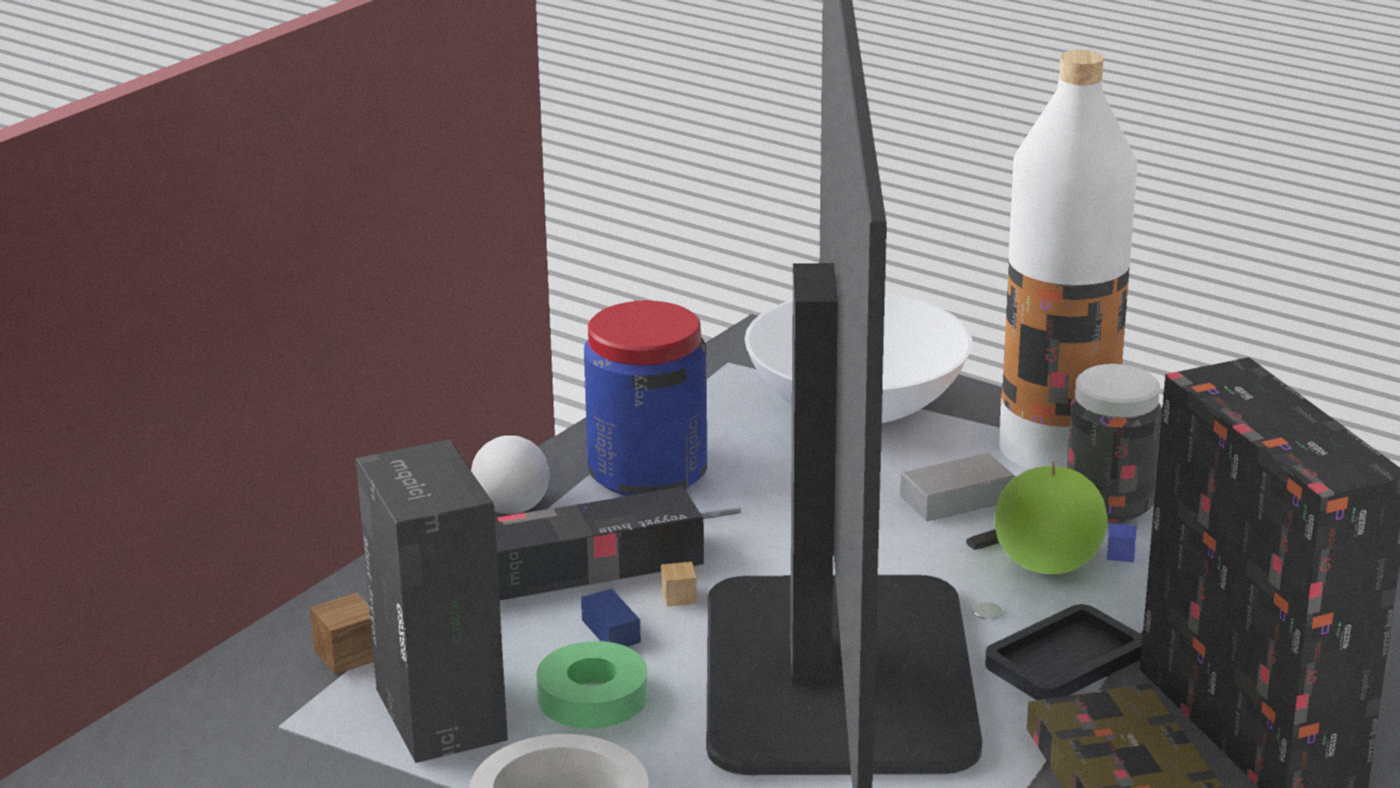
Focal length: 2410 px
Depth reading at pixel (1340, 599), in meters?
about 1.37m
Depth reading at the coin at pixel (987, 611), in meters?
about 1.62m
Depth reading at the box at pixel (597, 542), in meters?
about 1.65m
